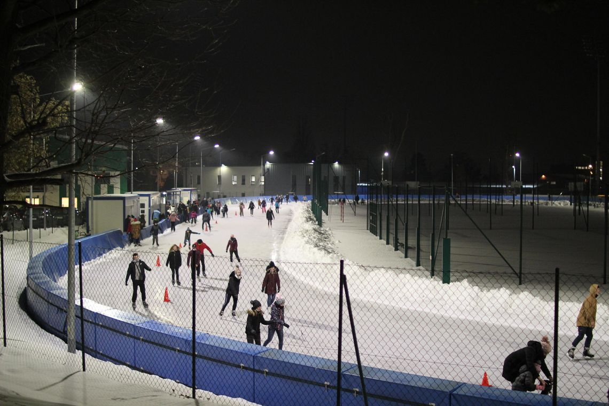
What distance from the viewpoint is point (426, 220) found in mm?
41000

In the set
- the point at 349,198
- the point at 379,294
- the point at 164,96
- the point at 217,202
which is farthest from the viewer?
the point at 349,198

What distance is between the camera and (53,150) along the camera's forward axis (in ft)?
91.4

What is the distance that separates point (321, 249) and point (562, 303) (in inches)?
439

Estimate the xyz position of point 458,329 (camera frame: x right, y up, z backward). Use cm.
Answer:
(341, -280, -1185)

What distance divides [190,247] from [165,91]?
56.5 ft

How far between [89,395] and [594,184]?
71.5 meters

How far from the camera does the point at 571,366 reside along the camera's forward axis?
9.59m

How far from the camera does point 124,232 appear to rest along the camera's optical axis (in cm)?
2722

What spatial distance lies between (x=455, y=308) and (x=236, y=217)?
32.9m

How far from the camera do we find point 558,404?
5.57 metres

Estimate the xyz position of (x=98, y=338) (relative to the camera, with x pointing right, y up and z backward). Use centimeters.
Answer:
(-376, -247, -980)

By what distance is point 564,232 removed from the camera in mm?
33094

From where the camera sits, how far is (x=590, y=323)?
965 cm

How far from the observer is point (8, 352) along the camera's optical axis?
358 inches

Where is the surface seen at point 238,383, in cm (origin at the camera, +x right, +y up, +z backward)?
(-95, -259, -769)

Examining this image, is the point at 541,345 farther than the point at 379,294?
No

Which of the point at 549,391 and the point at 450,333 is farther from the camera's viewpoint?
the point at 450,333

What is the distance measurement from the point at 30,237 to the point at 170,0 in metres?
15.8

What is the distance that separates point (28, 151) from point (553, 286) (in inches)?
700

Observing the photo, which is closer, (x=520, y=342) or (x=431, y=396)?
(x=431, y=396)

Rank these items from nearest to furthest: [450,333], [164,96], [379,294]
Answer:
[164,96]
[450,333]
[379,294]

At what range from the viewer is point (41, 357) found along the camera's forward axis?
8.98 meters
